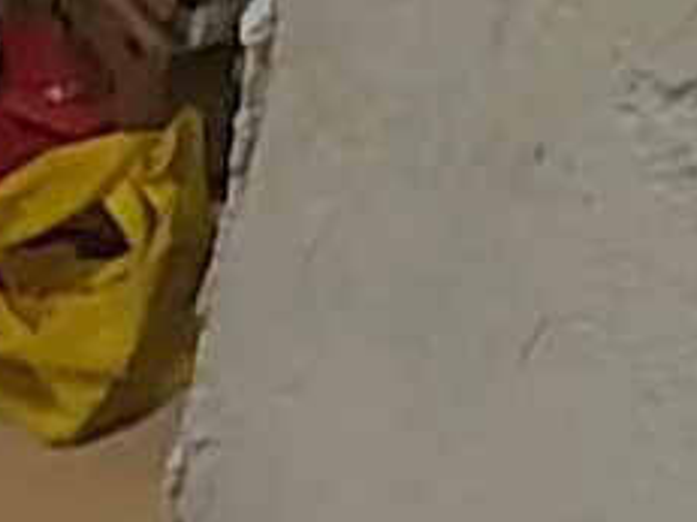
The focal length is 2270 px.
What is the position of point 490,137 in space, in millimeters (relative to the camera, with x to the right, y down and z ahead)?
(43, -37, 692)

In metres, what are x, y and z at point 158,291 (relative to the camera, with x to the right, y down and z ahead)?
(-0.146, 0.023, 1.731)

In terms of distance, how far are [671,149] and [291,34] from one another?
198 mm

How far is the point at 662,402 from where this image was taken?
651 millimetres

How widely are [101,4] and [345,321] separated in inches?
40.86

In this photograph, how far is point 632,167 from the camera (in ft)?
2.079

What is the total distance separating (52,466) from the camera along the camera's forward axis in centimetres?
173.1

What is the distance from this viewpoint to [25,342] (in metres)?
1.653

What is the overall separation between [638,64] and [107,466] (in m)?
1.192

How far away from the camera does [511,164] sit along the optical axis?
27.05 inches

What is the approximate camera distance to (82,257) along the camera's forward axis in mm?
1759

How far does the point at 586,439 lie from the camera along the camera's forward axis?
2.274 feet

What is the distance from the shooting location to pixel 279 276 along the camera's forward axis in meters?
0.857

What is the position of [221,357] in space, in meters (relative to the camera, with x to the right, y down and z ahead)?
(-0.051, 0.039, 0.914)

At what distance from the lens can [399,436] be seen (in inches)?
31.81
